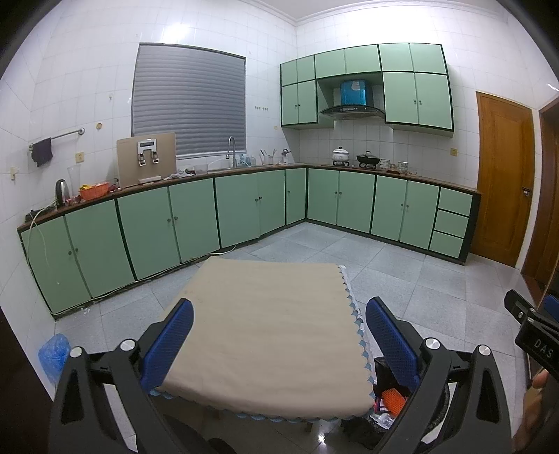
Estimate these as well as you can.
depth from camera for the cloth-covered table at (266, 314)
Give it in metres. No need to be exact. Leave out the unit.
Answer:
0.6
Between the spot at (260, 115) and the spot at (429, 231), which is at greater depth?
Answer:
spot at (260, 115)
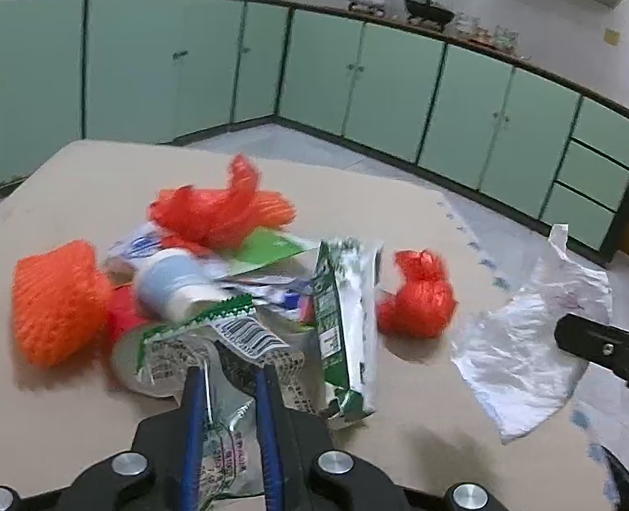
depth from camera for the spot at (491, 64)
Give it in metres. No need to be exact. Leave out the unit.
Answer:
1.9
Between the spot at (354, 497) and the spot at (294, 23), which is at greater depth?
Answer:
spot at (294, 23)
